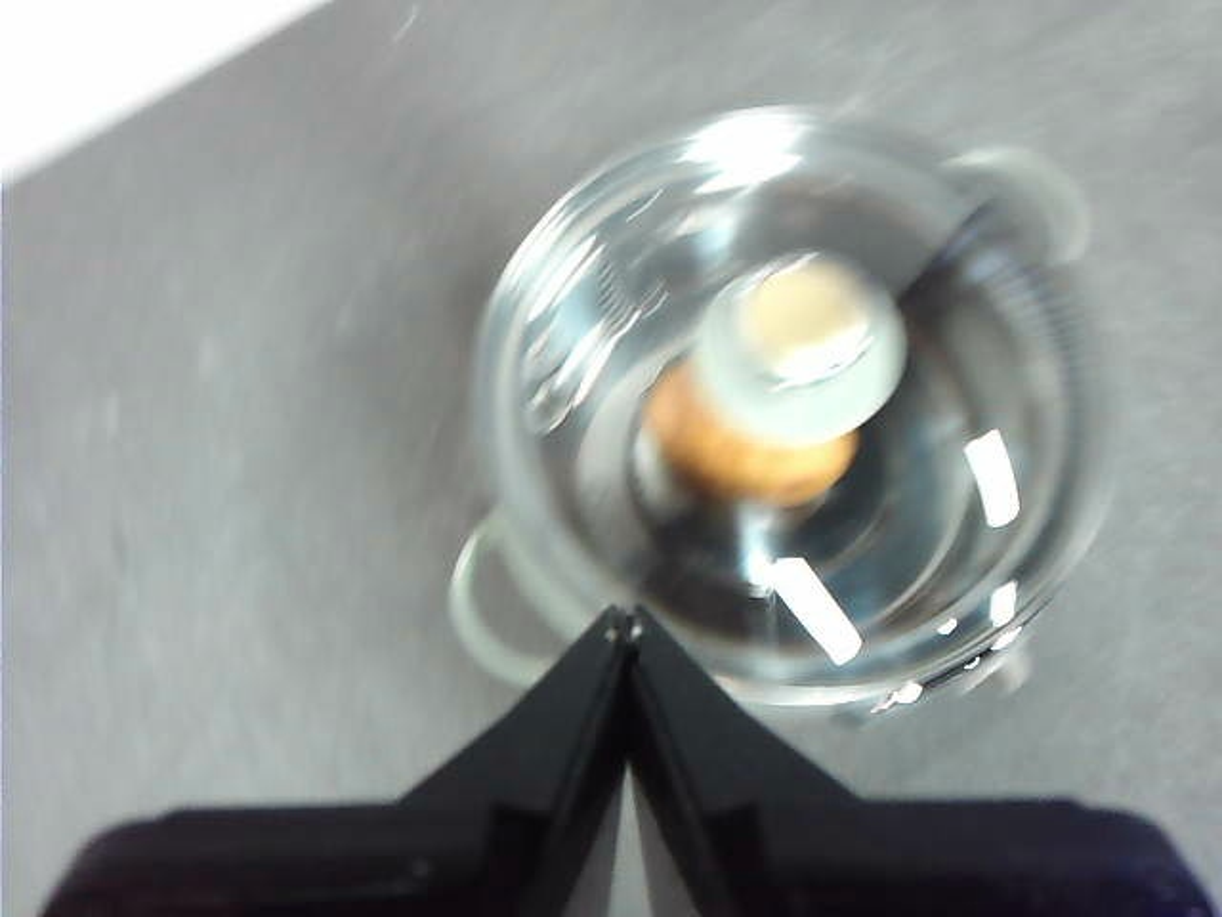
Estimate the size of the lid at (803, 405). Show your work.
True size ≈ 23.4 cm
Edge pixels: (478, 405), (1093, 405)
Apparent size = 1093 - 478 = 615 px
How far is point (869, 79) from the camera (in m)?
0.535
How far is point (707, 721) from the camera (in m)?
0.093
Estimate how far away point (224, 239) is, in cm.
53.7
